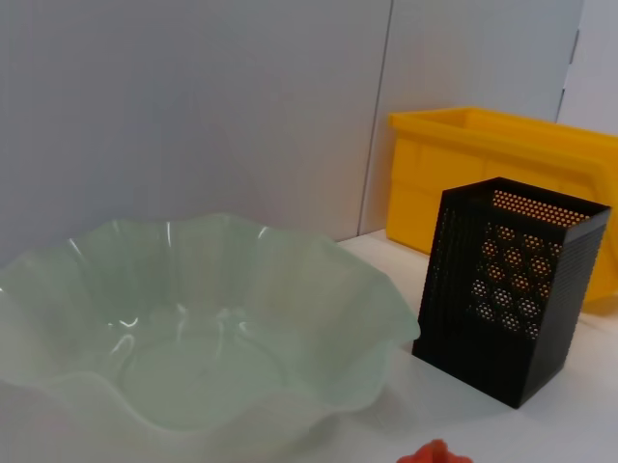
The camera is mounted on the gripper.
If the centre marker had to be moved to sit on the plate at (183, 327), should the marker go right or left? left
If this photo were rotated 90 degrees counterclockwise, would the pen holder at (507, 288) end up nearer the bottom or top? top
